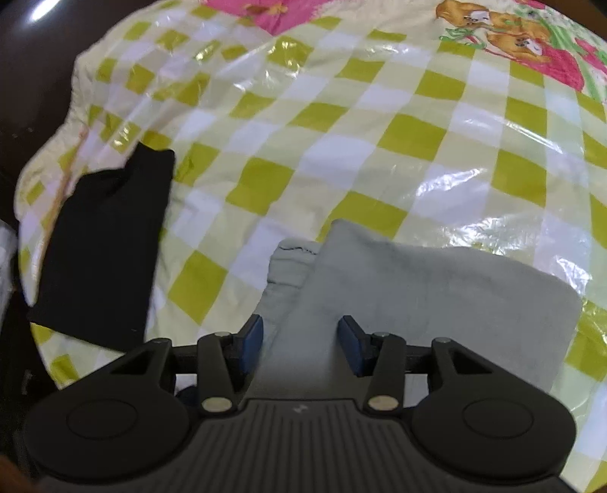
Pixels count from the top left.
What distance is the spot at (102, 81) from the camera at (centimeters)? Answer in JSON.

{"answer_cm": 40.4}

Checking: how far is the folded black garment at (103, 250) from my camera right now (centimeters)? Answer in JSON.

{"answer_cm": 27.2}

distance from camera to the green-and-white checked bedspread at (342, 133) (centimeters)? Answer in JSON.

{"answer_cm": 26.7}

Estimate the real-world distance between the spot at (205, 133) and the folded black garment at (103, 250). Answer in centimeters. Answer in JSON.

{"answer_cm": 19.9}

